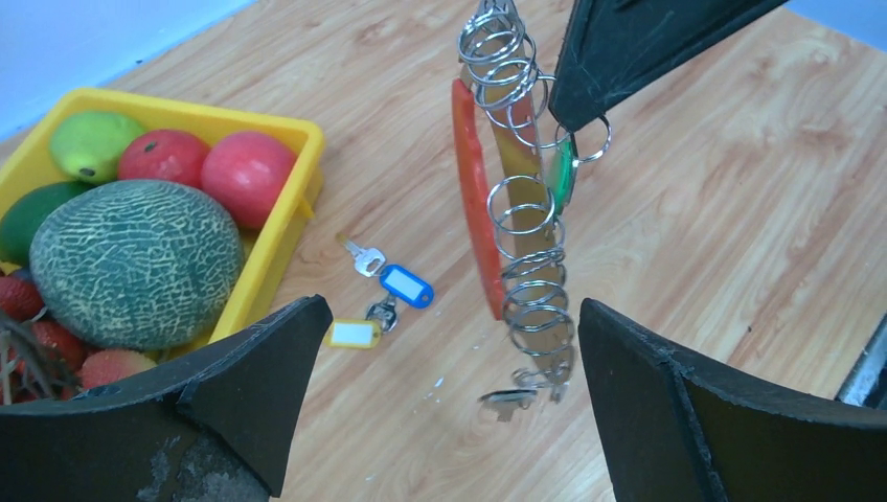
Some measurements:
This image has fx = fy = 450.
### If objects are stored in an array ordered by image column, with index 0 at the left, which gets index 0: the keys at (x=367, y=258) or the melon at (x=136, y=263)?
The melon

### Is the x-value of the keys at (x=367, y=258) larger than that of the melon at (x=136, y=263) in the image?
Yes

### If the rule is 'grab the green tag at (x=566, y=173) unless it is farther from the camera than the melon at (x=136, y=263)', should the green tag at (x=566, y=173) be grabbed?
Yes

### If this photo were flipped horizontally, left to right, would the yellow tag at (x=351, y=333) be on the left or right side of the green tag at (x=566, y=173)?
Right

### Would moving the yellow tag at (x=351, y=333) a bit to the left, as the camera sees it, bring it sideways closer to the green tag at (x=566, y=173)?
No

